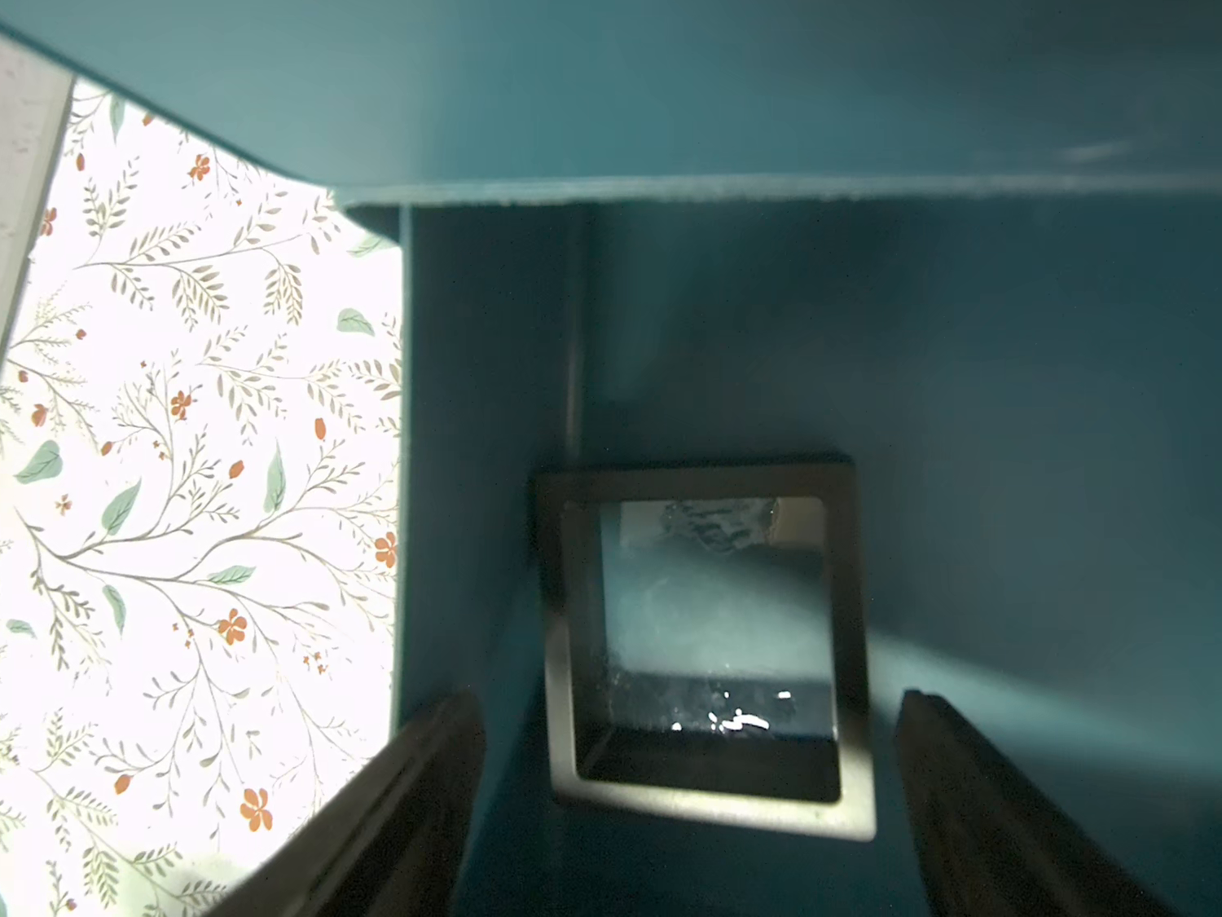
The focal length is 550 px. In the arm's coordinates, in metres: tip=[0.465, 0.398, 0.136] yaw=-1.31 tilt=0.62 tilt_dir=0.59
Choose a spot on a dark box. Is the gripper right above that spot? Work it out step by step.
Dark box: pixel (708, 633)
Going straight down, the gripper lands at: (724, 667)
Error right in the image ≈ -0.003 m
Error up in the image ≈ 0.007 m
Image right, in the arm's axes = (cos(yaw), sin(yaw)) = (cos(-1.31), sin(-1.31)) = (0.258, -0.966)
Image up, in the arm's axes = (-sin(yaw), cos(yaw)) = (0.966, 0.258)
Move = error right × image right + error up × image up = -0.003 × (0.258, -0.966) + 0.007 × (0.966, 0.258) = (0.006, 0.005) m
New position = tip + move = (0.465, 0.398) + (0.006, 0.005) = (0.471, 0.403) m
Distance to move = √(0.006² + 0.005²) = 0.008 m
Lined up (within 0.02 m)? 0.008 < 0.02, so yes
